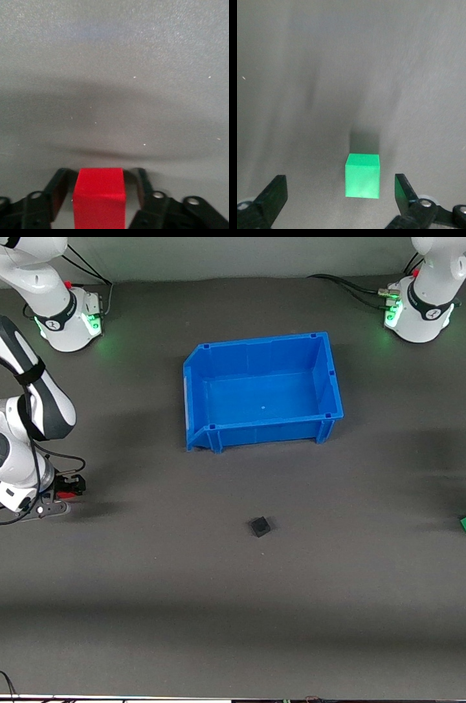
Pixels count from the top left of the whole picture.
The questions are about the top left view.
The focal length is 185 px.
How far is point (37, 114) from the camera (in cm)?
13.8
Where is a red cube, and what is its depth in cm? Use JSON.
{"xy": [98, 197], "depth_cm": 11.3}
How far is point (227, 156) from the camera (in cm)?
14.8
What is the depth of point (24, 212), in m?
0.09
